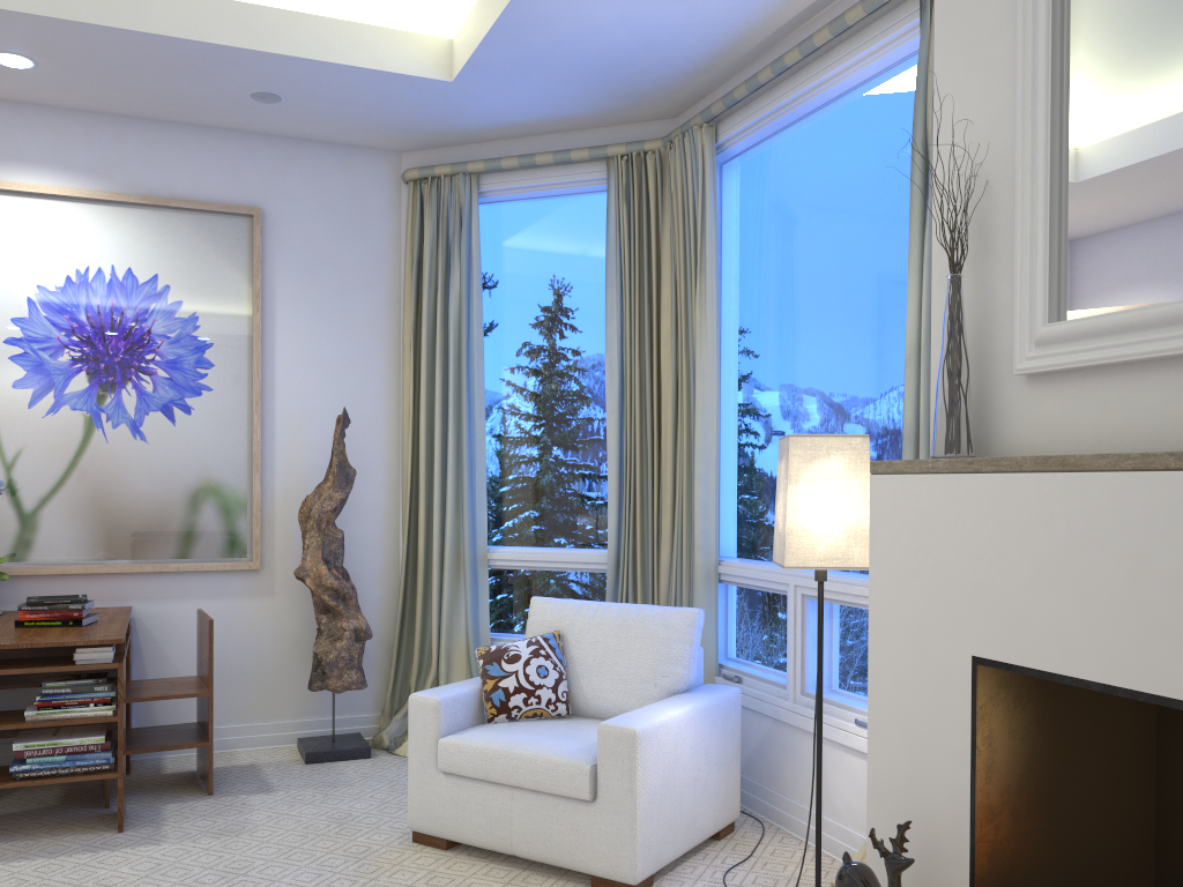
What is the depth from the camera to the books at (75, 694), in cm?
319.9
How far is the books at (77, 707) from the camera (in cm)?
320.0
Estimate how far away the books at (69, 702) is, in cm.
319.2
